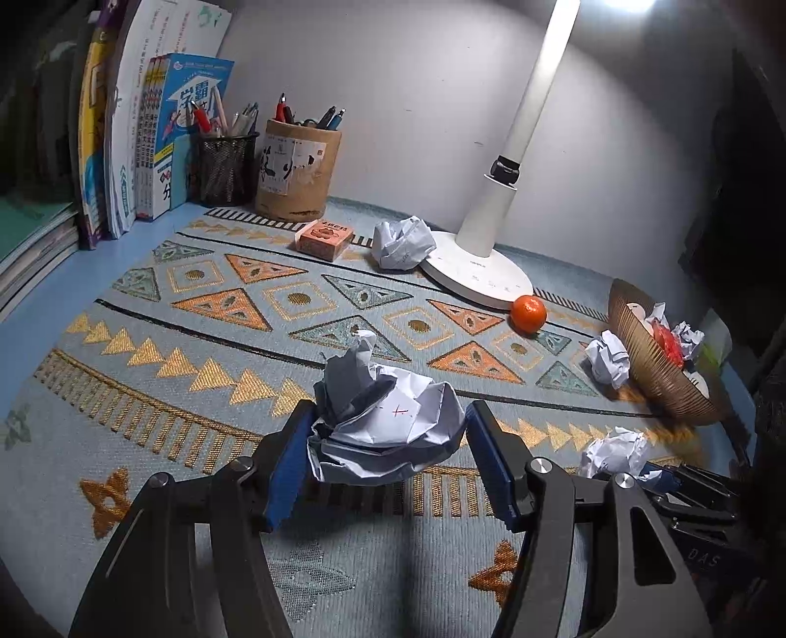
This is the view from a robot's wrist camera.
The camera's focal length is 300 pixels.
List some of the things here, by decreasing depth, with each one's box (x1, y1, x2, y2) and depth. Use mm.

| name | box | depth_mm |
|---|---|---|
| white desk lamp | [421, 0, 654, 310] | 335 |
| black mesh pen holder | [198, 133, 259, 207] | 315 |
| brown cardboard pen holder | [256, 120, 341, 221] | 291 |
| small orange box | [295, 219, 354, 261] | 277 |
| small orange fruit | [510, 295, 547, 334] | 273 |
| pen | [190, 100, 211, 133] | 258 |

